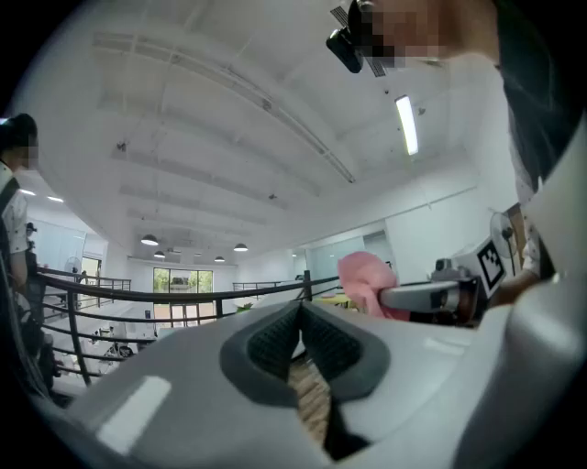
point 221,284 z distance from camera:
20 feet.
farther of point 384,132 and point 343,180:
Point 343,180.
point 267,149 or point 313,160 farther away:
Point 313,160.
camera proximity point 223,197 vs point 282,141:
Point 282,141.
point 384,132 / point 223,197 distance:
16 feet.
